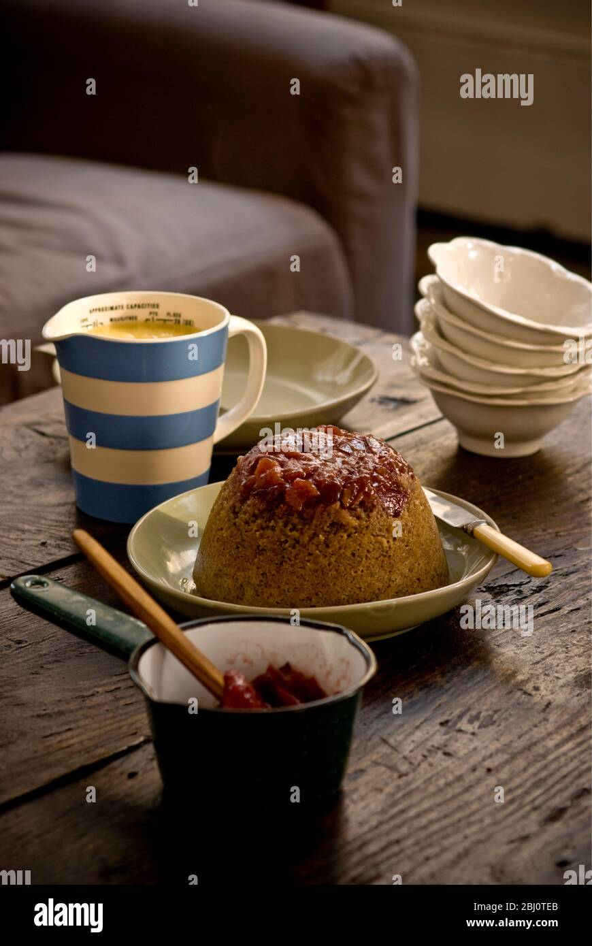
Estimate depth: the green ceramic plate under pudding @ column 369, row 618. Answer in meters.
Somewhere near 0.895 metres.

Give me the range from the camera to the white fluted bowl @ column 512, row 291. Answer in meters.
About 1.267 metres from the camera.

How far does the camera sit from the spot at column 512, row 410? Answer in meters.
It's 1.174 metres away.

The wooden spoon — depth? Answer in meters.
0.792 metres.

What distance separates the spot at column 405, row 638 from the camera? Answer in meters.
0.942 metres from the camera.

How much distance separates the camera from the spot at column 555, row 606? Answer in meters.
Maybe 0.985 metres.

